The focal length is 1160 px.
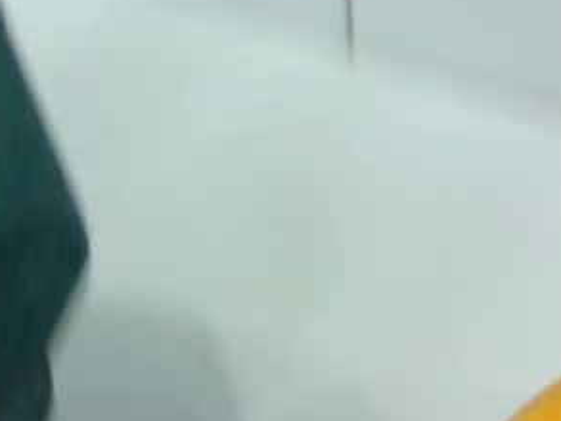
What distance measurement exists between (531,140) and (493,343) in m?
0.09

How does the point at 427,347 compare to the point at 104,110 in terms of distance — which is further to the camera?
the point at 104,110

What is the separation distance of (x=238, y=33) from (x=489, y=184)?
0.424ft

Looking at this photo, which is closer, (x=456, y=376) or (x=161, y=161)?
(x=456, y=376)

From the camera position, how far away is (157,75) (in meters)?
0.49

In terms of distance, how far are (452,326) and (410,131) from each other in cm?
9.1

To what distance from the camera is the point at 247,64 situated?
483mm

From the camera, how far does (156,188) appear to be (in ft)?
1.46

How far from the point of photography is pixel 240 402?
37.4cm

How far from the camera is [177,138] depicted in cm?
46.3

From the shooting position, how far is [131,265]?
0.42 m

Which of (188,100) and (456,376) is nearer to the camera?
(456,376)

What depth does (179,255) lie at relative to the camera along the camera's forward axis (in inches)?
16.61

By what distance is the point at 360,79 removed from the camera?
1.529ft

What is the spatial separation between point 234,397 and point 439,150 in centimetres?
12.8

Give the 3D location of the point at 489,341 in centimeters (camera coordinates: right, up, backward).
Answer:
(6.8, -4.3, -38.2)

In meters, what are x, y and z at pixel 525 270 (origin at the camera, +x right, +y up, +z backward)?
(0.083, -0.021, -0.398)

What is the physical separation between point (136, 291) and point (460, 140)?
133 mm

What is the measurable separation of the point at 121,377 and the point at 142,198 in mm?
84

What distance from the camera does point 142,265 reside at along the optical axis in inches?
16.55

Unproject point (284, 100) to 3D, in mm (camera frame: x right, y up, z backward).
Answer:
(1, 44, -468)
